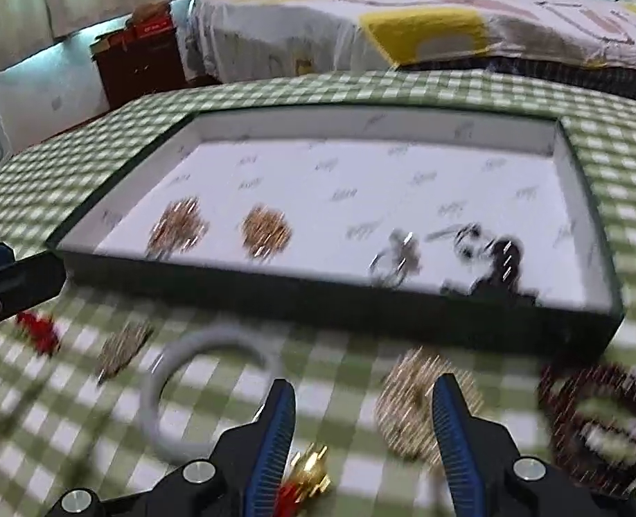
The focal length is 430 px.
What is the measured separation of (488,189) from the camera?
0.890ft

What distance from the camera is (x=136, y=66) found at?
6.245 feet

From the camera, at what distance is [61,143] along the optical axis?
0.542 meters

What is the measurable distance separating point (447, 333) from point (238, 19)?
4.257ft

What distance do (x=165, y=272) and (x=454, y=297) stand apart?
0.457 feet

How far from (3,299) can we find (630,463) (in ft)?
0.780

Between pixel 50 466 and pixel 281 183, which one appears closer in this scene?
pixel 50 466

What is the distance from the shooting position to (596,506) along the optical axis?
6.0 cm

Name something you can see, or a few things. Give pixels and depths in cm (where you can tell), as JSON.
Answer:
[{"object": "bed", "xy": [443, 19], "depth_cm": 56.6}, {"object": "tray", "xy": [305, 296], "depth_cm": 18.4}, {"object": "gold clip", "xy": [125, 348], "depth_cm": 20.6}, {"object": "white bangle", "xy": [208, 400]}, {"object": "dark bead bracelet", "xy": [610, 421]}]

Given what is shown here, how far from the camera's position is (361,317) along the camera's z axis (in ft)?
0.601

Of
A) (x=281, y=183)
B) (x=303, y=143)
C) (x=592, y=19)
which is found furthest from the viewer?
(x=592, y=19)

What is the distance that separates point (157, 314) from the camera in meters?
0.226

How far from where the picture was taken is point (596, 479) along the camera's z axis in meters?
0.115

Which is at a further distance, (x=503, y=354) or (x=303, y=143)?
(x=303, y=143)

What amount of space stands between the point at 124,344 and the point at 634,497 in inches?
8.86

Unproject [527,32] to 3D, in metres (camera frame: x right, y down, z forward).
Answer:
(0.361, -0.415, 0.616)

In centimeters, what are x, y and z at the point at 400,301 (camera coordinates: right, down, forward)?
(3.3, 1.7, 16.8)

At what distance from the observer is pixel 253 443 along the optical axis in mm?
90
